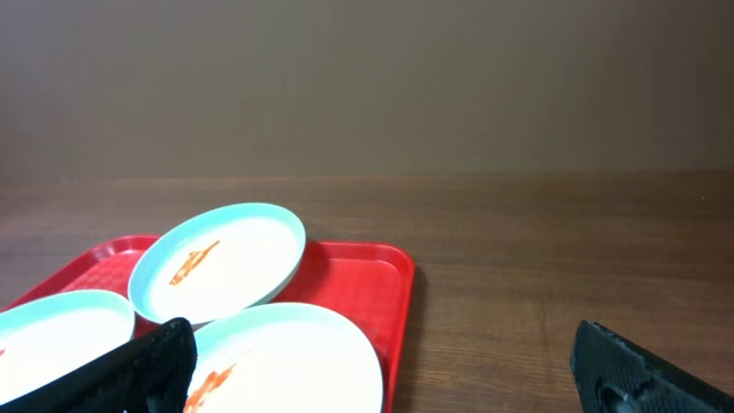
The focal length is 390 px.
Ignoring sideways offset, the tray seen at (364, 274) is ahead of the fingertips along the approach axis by 10.6 inches.
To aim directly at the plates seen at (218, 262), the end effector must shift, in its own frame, down.
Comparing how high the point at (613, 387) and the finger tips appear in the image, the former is lower.
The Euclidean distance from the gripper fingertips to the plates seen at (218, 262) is 15.3 inches.
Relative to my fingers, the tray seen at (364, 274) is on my left.
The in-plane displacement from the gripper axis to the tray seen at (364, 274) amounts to 0.9 inches left and 7.0 inches down.
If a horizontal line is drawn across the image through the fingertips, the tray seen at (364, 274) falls above it.
